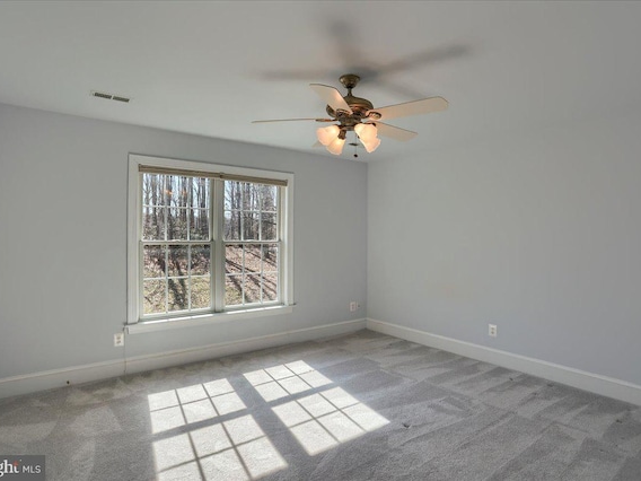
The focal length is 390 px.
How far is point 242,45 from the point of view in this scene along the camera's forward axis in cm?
222

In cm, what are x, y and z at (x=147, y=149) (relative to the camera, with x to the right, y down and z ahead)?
(-171, -90, 390)

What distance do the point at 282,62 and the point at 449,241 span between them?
2972mm

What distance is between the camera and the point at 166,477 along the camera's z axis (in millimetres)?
2202

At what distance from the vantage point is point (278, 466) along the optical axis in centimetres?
230

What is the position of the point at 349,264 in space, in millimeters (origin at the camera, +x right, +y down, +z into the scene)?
(405, 338, 5442)

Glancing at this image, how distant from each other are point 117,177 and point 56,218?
2.05 ft

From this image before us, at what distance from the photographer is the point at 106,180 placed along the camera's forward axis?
370cm

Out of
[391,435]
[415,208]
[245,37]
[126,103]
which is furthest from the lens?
[415,208]

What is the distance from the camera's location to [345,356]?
14.3 ft

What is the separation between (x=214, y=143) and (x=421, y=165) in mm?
2478

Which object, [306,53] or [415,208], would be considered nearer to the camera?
[306,53]

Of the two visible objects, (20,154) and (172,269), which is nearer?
(20,154)

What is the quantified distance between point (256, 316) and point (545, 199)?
329 centimetres

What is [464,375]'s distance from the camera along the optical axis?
3.76 meters

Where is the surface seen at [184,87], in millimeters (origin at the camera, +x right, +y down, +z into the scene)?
(-980, -1105, 2841)

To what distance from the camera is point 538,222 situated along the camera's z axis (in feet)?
12.3

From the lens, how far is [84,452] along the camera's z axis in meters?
2.45

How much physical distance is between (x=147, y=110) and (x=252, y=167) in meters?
1.41

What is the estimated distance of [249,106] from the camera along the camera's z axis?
322 cm

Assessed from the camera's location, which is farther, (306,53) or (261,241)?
(261,241)

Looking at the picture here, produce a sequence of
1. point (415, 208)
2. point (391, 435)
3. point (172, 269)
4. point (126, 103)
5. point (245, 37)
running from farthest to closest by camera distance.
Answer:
1. point (415, 208)
2. point (172, 269)
3. point (126, 103)
4. point (391, 435)
5. point (245, 37)

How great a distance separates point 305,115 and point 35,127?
2294 mm
